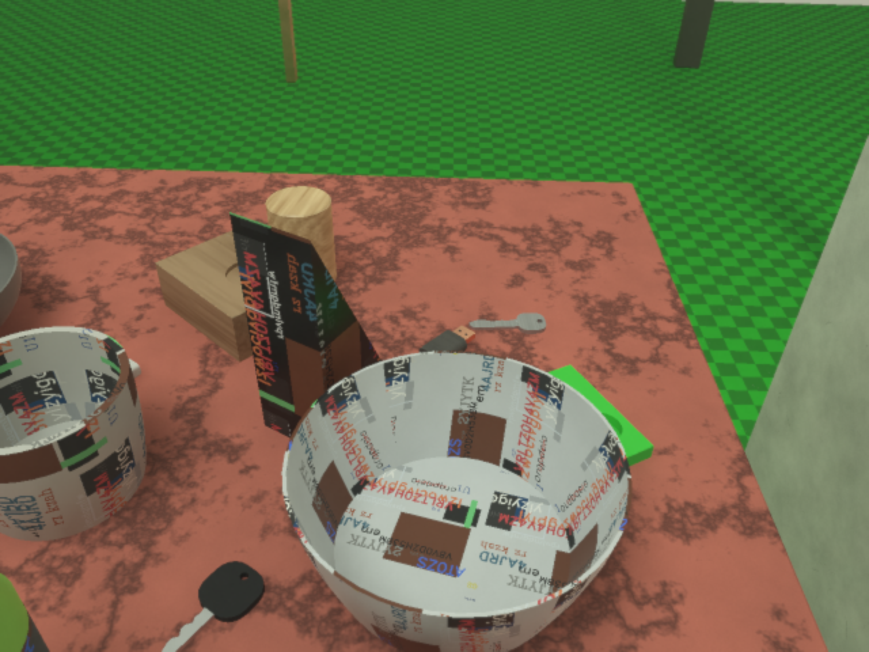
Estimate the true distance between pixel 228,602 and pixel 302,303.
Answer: 13.7 cm
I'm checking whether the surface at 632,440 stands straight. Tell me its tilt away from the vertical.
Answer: 90°
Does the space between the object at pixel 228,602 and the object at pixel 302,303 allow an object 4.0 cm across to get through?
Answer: Yes
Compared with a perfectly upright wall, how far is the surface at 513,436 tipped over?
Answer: 18°
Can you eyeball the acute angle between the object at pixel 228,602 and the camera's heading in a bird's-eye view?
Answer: 34°
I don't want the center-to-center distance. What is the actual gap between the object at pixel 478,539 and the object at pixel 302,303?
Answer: 1.2 cm
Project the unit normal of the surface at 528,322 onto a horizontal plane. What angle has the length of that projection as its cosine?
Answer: 89°
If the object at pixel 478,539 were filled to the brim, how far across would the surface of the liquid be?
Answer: 14.6 cm
